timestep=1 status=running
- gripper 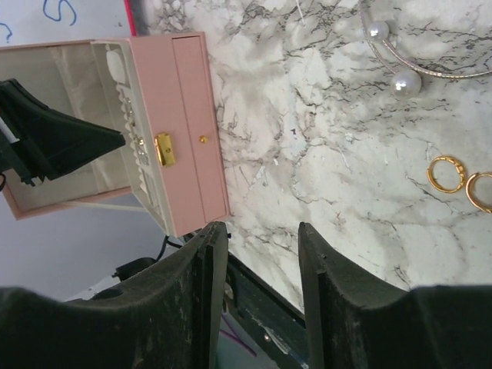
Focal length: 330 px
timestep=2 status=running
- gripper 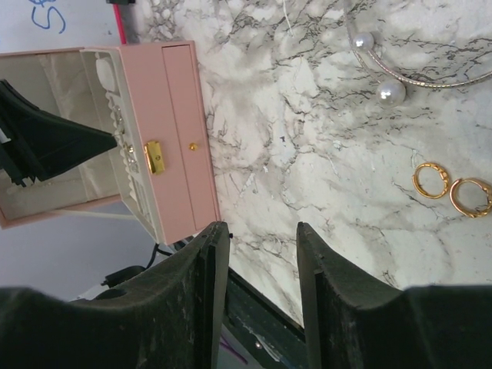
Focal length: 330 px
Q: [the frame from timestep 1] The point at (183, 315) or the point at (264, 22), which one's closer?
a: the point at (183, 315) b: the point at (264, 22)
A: a
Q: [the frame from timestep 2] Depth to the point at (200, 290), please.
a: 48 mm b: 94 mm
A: b
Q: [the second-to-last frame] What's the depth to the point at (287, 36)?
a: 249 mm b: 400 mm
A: a
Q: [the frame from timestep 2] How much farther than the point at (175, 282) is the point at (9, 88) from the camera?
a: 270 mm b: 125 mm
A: a
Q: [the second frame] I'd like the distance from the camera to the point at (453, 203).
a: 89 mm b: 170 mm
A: b
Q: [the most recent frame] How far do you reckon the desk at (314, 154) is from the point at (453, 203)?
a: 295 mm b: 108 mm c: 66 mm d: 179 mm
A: b
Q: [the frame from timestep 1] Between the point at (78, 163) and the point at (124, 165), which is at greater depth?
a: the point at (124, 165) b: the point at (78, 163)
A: a
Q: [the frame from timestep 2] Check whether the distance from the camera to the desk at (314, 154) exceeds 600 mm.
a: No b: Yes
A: a
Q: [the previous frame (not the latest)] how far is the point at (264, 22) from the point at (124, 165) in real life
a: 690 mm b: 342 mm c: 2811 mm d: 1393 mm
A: b
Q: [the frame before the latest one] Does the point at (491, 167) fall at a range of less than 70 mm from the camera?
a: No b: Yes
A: a
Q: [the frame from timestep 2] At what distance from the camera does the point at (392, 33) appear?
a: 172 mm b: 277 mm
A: a
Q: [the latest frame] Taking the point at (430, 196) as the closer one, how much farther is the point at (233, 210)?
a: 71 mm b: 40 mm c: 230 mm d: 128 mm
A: c
